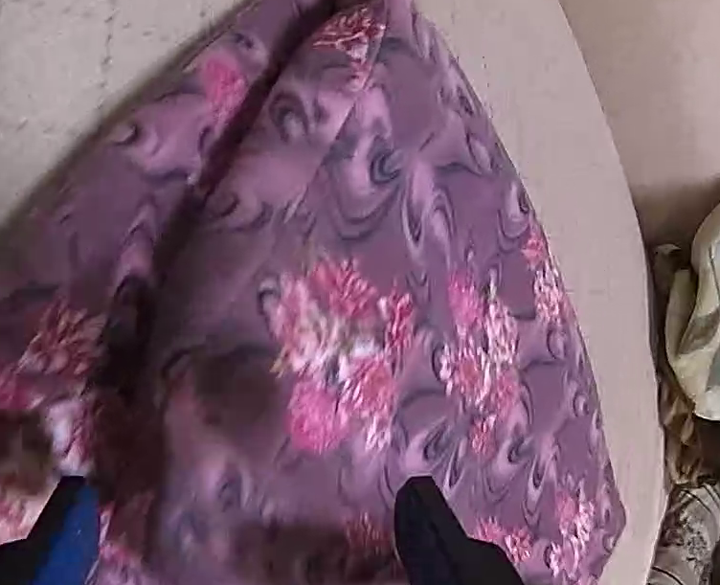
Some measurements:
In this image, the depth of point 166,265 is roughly 13.6 cm.
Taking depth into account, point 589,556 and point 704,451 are 45.6 cm apart.
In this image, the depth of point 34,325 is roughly 11.3 cm.
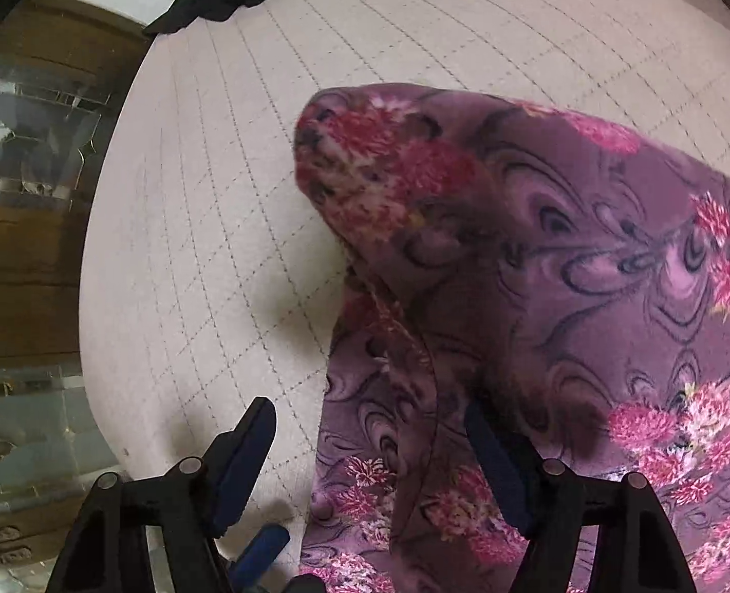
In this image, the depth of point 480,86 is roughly 11.9 cm.
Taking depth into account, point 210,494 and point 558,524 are 8.1 cm apart.
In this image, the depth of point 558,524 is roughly 4.5 cm.
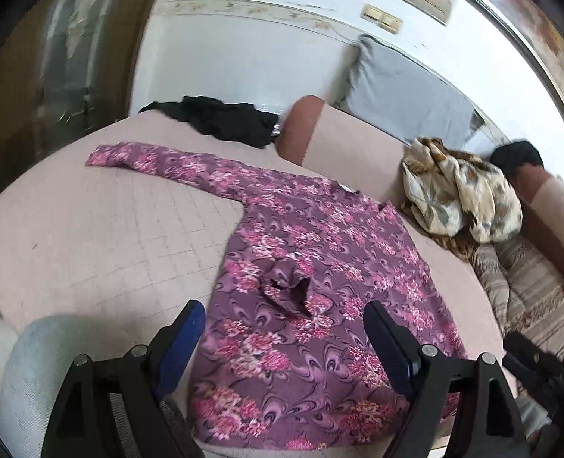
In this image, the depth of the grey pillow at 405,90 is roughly 64.5 cm.
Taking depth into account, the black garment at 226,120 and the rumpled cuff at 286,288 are 53.3 cm apart.
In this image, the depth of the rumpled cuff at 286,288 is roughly 25.8 cm.
